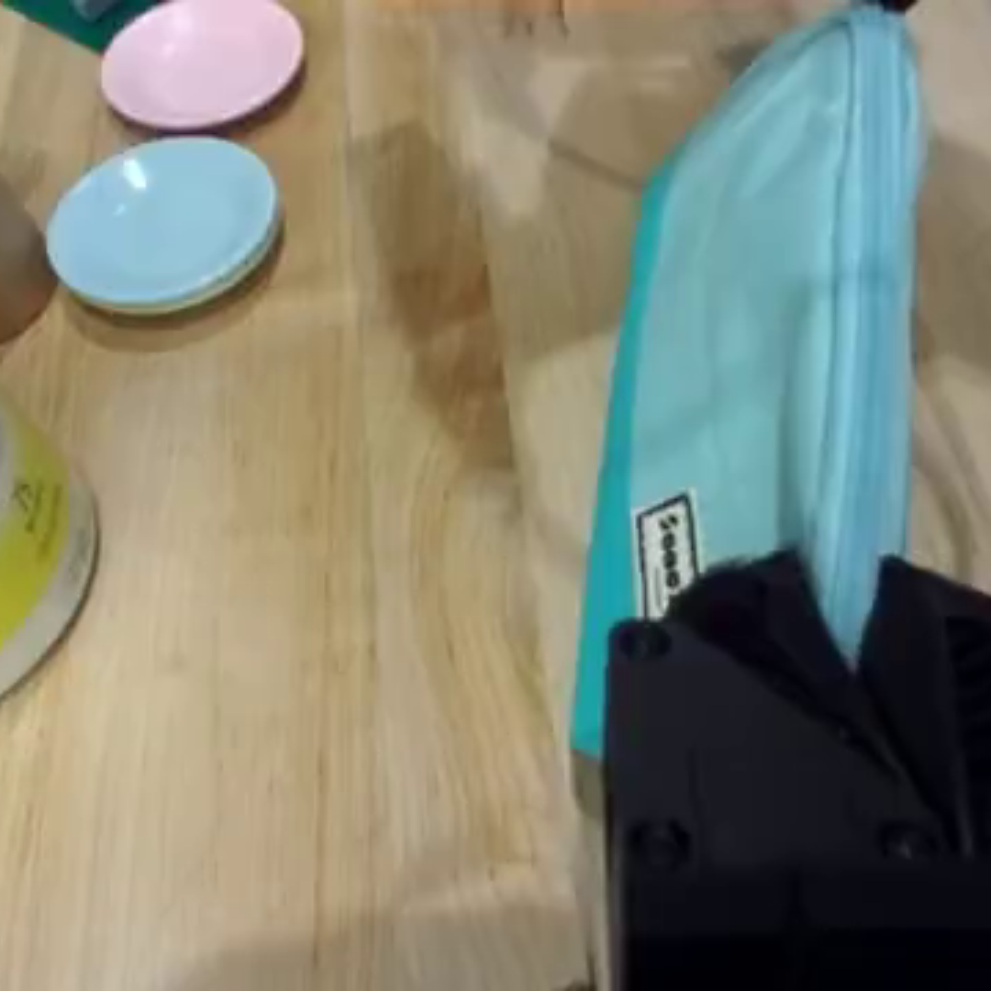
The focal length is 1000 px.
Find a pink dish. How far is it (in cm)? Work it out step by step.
Position in the image: (202, 59)
Opposite edges: (103, 66), (298, 66)
Size in the image = 298 - 103 = 195 px
Real size: about 7.8 cm
Distance from the camera = focal length * real size / size in the image = 1000 * 7.8 / 195 = 40.0 cm
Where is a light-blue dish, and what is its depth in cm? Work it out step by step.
Position in the image: (161, 224)
Opposite edges: (50, 224), (273, 224)
Size in the image = 273 - 50 = 223 px
Real size: about 7.7 cm
Distance from the camera = focal length * real size / size in the image = 1000 * 7.7 / 223 = 34.5 cm
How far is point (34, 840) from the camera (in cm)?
26.0
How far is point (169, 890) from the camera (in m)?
0.252
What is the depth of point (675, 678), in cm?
15.4
